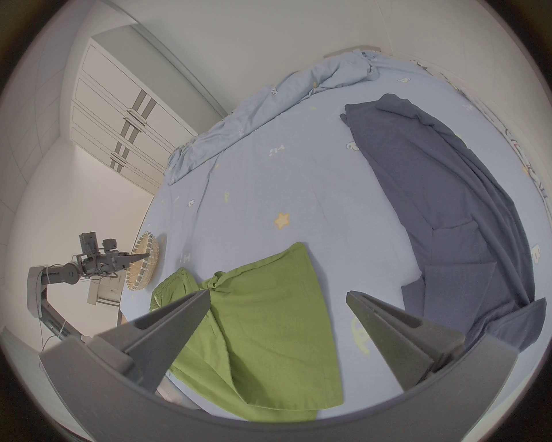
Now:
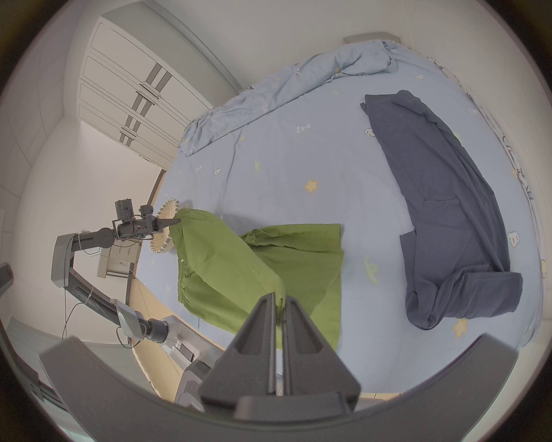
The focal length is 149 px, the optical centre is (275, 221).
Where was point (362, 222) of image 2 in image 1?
[348, 269]
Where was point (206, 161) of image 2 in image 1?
[184, 191]
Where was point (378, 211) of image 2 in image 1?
[369, 251]
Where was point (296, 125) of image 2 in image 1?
[270, 147]
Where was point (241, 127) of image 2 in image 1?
[218, 154]
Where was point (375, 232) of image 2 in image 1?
[366, 283]
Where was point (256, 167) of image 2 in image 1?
[226, 198]
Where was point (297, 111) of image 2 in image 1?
[272, 132]
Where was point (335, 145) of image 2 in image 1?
[311, 166]
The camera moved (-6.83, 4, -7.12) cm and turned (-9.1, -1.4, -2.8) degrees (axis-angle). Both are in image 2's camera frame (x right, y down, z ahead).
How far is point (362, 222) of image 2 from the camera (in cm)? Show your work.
In image 1: (348, 269)
Lens distortion: too large to triangulate
Estimated depth ≈ 27.2 cm
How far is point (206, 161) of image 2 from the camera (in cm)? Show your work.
In image 1: (184, 191)
Lens distortion: too large to triangulate
Estimated depth ≈ 71.6 cm
